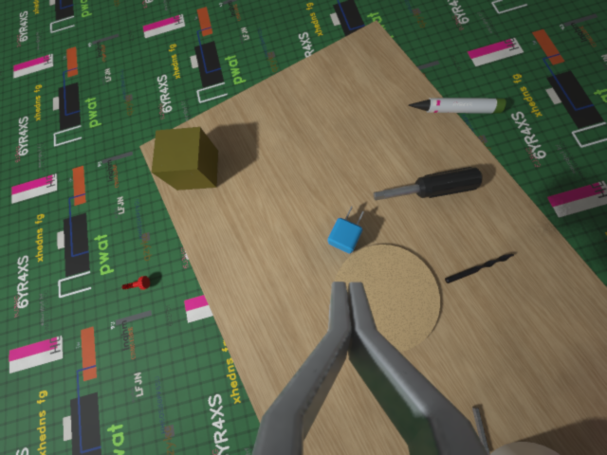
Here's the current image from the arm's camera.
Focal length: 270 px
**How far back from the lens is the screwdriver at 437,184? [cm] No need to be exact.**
27

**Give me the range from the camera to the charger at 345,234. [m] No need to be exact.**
0.26

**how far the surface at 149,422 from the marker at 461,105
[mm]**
461

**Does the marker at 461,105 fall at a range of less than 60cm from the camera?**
Yes.

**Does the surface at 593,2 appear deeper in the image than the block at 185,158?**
Yes.

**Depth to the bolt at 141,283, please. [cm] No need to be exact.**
28

